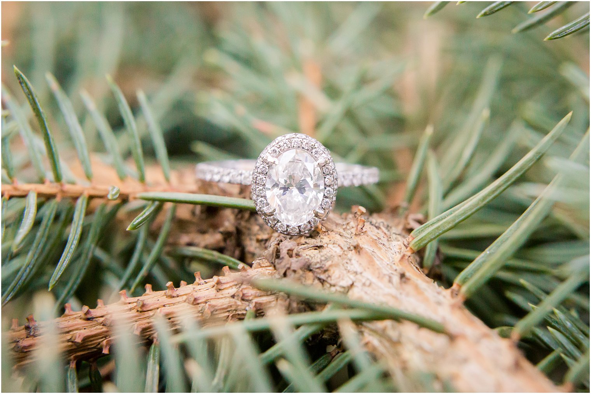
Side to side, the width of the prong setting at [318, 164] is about 9 millimetres.
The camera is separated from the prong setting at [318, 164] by 55 millimetres.
